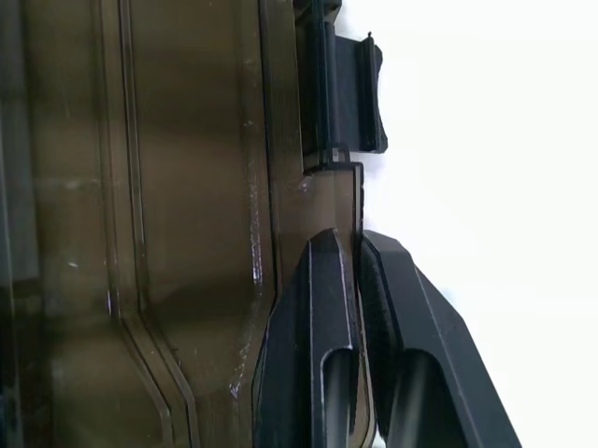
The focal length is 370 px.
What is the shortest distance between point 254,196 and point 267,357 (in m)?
0.048

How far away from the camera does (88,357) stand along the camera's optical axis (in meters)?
0.078

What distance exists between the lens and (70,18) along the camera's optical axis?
8.1cm

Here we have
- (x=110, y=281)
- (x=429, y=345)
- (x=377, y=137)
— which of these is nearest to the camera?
(x=429, y=345)

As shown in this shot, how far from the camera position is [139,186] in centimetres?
8.5

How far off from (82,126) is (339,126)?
2.43 inches

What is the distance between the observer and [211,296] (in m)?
0.091

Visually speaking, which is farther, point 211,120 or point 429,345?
point 211,120

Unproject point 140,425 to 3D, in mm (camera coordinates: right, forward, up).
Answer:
(-34, 82, -45)

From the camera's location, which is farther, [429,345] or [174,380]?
[174,380]

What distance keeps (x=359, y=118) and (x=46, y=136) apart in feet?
0.253

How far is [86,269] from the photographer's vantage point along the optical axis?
0.259 feet

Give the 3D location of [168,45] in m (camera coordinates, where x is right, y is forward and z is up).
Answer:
(-0.031, 0.091, 0.045)

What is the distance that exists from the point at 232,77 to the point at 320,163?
0.112ft

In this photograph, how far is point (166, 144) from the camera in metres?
0.089

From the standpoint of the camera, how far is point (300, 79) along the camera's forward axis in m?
0.103

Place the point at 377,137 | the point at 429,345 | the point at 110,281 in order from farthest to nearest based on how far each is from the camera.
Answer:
the point at 377,137
the point at 110,281
the point at 429,345

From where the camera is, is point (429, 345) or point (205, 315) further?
point (205, 315)

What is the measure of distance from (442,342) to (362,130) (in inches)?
2.52

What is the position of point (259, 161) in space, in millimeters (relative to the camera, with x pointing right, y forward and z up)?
(-9, 100, 17)

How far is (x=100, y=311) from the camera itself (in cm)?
8.0

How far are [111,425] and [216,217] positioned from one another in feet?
0.171

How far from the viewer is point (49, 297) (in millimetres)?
76
